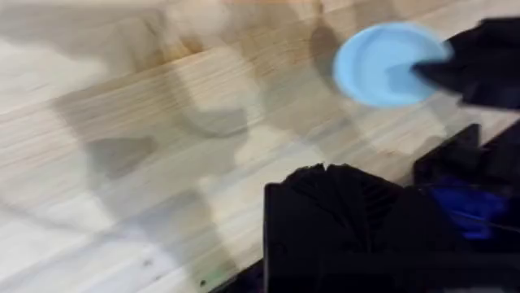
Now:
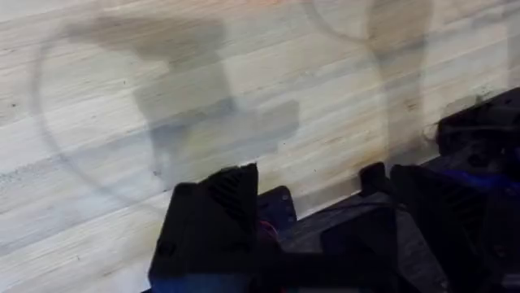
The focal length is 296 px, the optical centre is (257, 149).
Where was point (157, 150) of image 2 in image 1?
[146, 237]
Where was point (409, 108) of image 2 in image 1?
[388, 155]
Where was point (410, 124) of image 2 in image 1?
[389, 169]
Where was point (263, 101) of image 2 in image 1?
[256, 170]
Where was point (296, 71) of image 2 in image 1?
[287, 137]
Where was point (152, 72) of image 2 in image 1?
[139, 160]
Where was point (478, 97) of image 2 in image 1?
[443, 137]
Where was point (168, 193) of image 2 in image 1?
[160, 281]
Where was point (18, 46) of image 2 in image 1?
out of view
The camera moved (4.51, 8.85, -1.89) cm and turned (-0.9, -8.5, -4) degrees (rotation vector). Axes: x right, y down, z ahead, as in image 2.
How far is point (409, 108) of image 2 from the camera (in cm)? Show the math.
In image 1: (388, 155)
Lens distortion: small
Without the rotation = (388, 155) rotated by (0.9, 8.5, 4) degrees = (444, 162)
Shift in y = 162 − 108 = 54 px
Pixels from centre = 162 − 149 = 13 px
Depth = (focal length × move down − pixels from centre × move ahead) ÷ shift = (296 × 8.85 − 13 × (-1.89)) ÷ 54 = (2619.6 − (-24.57)) ÷ 54 = 2644.17 ÷ 54 = 49.0 cm
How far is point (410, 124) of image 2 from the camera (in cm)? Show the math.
In image 1: (389, 169)
Lens distortion: small
Without the rotation = (389, 169) rotated by (0.9, 8.5, 4) degrees = (444, 177)
Shift in y = 177 − 124 = 53 px
Pixels from centre = 177 − 149 = 28 px
Depth = (focal length × move down − pixels from centre × move ahead) ÷ shift = (296 × 8.85 − 28 × (-1.89)) ÷ 53 = (2619.6 − (-52.92)) ÷ 53 = 2672.52 ÷ 53 = 50.4 cm
